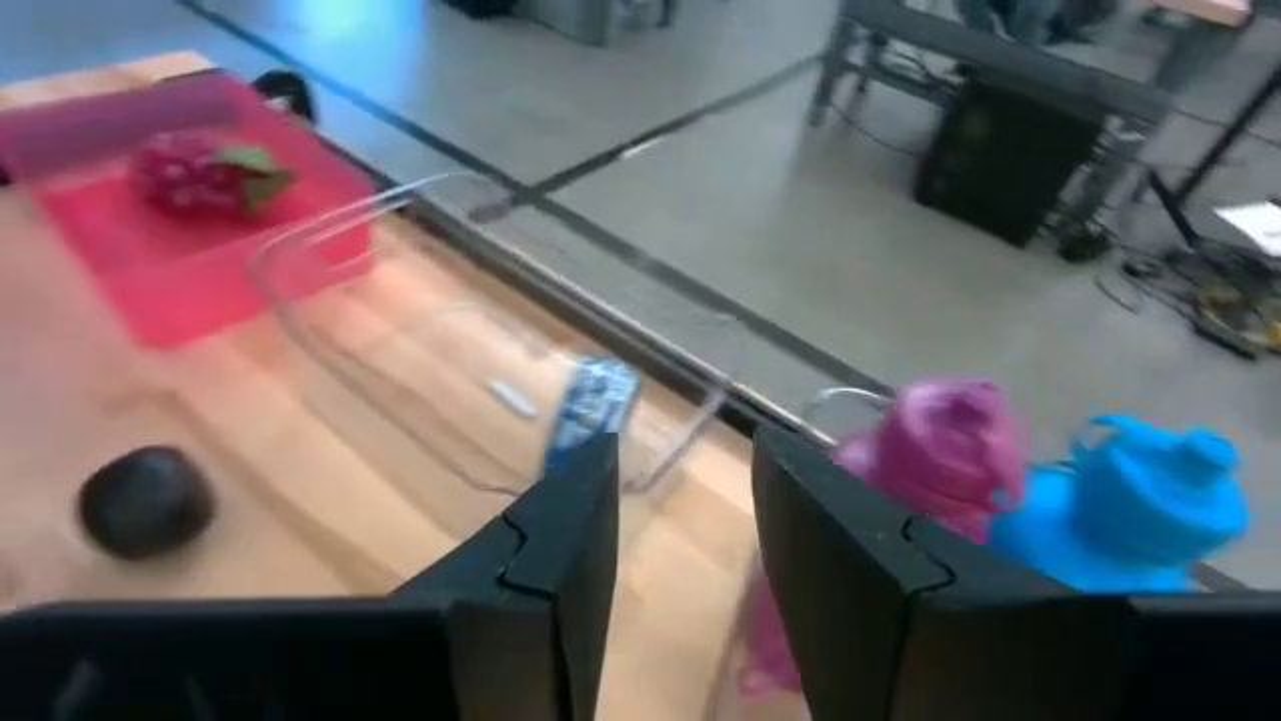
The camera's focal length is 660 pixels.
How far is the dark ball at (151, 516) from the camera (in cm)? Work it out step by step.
Physical size: about 5.2 cm
Opposite edges: (121, 457), (169, 552)
Size in pixels = sqrt((169 - 121)^2 + (552 - 457)^2) = 106 px
Distance from the camera = focal length * physical size / size in pixels = 660 * 5.2 / 106 = 32.4 cm
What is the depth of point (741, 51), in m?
3.479
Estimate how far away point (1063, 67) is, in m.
2.175
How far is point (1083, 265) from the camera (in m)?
2.394
